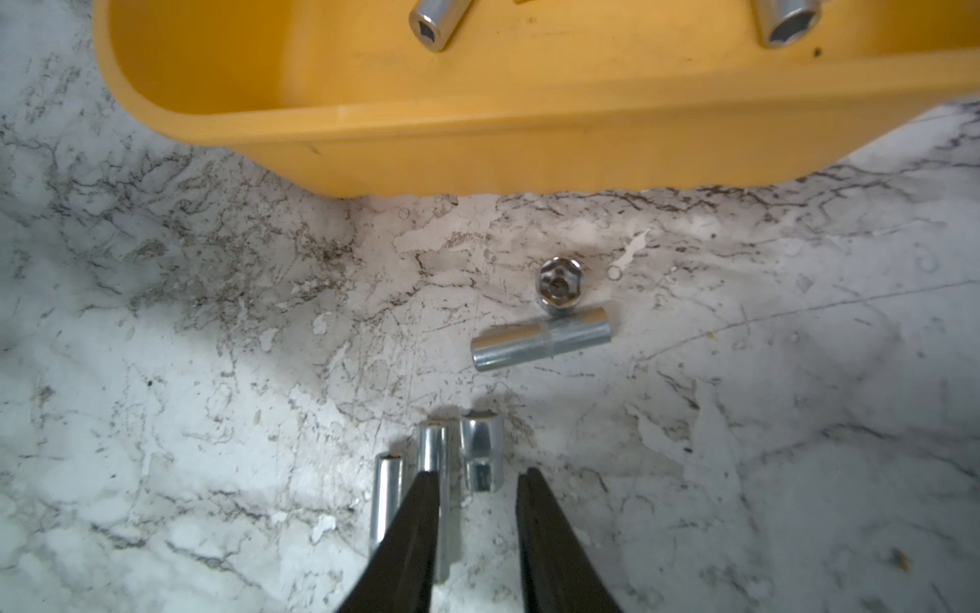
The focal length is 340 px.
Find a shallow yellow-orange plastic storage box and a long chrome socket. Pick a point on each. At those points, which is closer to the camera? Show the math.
Shallow yellow-orange plastic storage box: pixel (716, 105), depth ≈ 6.5 cm
Long chrome socket: pixel (512, 346), depth ≈ 11.8 cm
Depths: 6.5 < 11.8
Answer: shallow yellow-orange plastic storage box
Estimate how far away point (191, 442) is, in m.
0.147
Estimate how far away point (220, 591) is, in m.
0.134
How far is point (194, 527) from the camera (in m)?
0.140
